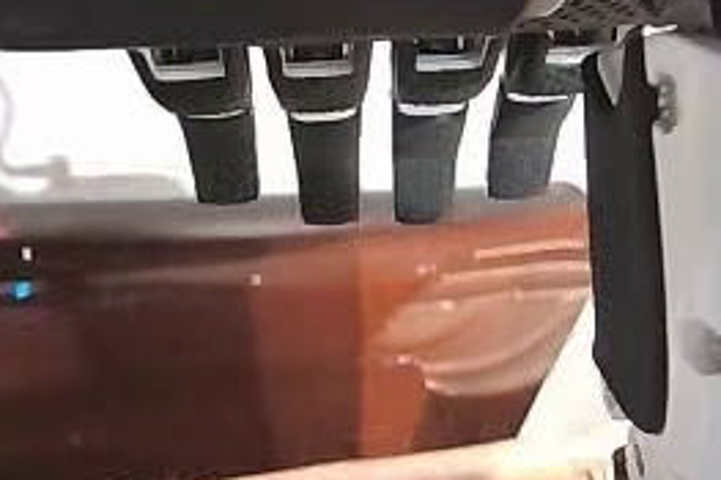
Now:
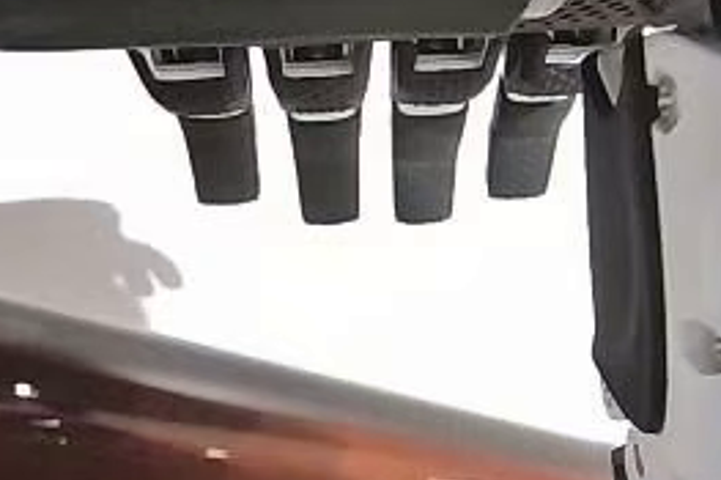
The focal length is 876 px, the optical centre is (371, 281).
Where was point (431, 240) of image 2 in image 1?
hidden
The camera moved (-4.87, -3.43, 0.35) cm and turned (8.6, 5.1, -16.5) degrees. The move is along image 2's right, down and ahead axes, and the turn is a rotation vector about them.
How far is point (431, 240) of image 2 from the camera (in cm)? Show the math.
In image 1: hidden, so can't triangulate
Depth by eye ≈ 58.2 cm
